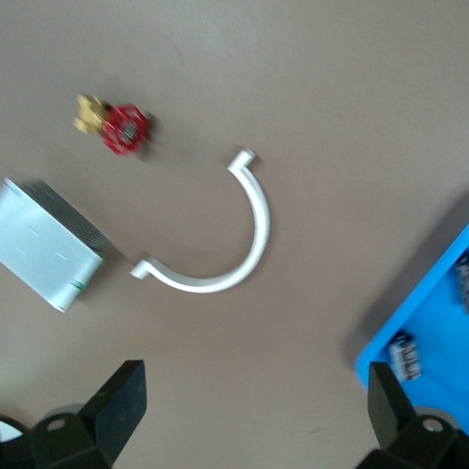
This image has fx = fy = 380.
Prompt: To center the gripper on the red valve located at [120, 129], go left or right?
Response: left

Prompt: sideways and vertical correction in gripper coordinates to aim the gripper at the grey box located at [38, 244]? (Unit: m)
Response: left by 0.267 metres, up by 0.032 metres

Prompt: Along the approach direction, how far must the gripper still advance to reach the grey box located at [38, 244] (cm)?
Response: 26.8 centimetres

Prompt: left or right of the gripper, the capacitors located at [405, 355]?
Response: right

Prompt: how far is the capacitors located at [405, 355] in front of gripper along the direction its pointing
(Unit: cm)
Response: 24.2 centimetres

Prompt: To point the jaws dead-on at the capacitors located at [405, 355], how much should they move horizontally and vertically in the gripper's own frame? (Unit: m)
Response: right by 0.147 metres, down by 0.086 metres

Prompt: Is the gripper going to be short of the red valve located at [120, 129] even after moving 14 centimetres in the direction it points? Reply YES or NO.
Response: YES

